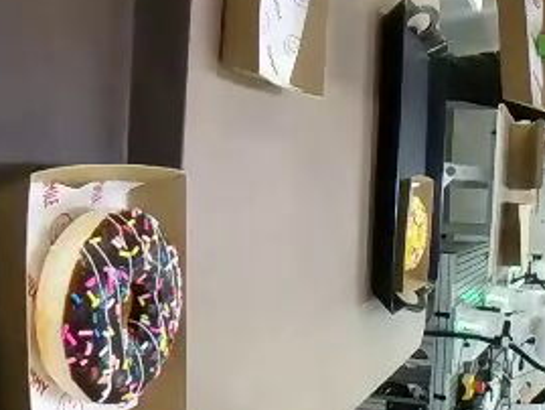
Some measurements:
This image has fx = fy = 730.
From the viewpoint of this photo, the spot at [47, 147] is 34.5 centimetres away.
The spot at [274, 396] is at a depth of 62.3 centimetres.
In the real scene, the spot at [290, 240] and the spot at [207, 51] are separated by 21.4 centimetres, point to point.
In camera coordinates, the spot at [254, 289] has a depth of 57.9 centimetres.
